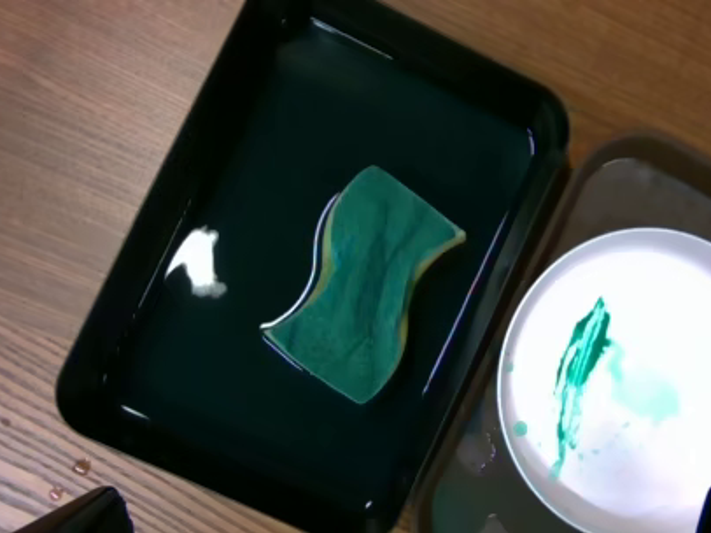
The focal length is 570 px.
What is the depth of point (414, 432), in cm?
33.5
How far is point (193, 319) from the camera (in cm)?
32.4
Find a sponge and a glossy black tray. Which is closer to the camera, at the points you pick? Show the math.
Sponge: pixel (342, 335), depth ≈ 30.2 cm
Glossy black tray: pixel (342, 90), depth ≈ 33.6 cm
Compare the depths: 30.2 < 33.6
Closer to the camera: sponge
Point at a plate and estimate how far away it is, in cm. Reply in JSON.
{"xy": [647, 374], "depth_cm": 34.9}
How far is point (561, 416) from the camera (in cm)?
34.3
